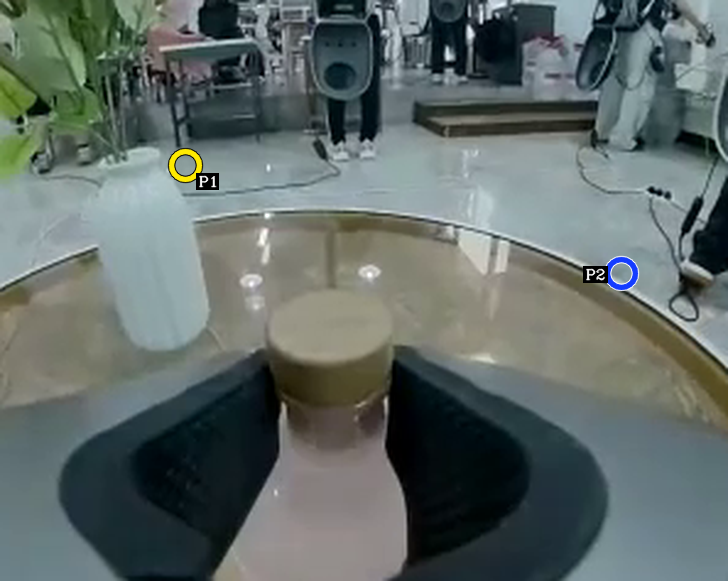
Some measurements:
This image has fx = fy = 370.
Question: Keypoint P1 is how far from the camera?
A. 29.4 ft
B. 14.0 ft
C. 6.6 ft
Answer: C

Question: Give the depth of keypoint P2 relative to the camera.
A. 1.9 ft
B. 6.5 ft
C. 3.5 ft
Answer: C

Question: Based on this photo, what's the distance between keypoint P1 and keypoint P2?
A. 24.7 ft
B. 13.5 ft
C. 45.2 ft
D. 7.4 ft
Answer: D

